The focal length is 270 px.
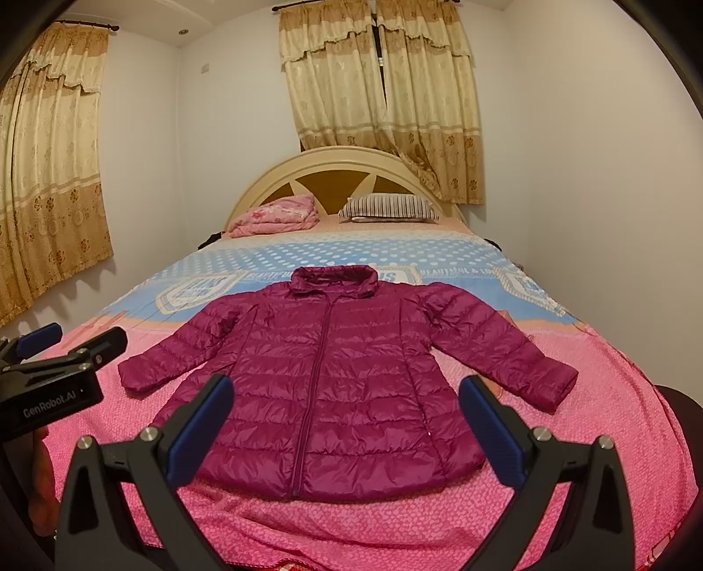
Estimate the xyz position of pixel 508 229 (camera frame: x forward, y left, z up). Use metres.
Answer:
(1.808, -1.291, 0.576)

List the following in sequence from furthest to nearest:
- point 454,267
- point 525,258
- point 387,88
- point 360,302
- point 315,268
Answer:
1. point 525,258
2. point 387,88
3. point 454,267
4. point 315,268
5. point 360,302

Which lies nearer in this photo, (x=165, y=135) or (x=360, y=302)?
(x=360, y=302)

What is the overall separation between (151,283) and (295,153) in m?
1.42

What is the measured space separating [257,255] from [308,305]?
2.116ft

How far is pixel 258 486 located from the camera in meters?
0.24

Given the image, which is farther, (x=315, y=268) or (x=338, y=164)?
(x=338, y=164)

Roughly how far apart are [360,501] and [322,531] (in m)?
0.06

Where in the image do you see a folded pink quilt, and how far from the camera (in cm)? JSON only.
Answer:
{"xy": [277, 215], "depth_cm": 157.6}

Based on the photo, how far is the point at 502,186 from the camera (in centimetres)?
168.1

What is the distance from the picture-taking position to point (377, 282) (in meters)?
0.73

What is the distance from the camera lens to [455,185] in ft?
5.56

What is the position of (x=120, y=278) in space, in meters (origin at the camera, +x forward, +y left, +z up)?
(1.467, 1.609, 0.174)

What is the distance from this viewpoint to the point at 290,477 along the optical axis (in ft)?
0.82

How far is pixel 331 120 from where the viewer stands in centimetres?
166.4

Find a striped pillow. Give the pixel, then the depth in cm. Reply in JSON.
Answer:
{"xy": [388, 207], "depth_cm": 158.2}

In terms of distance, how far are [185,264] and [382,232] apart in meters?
1.01

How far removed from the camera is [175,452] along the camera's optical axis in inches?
2.53

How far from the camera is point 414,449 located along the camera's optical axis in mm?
273
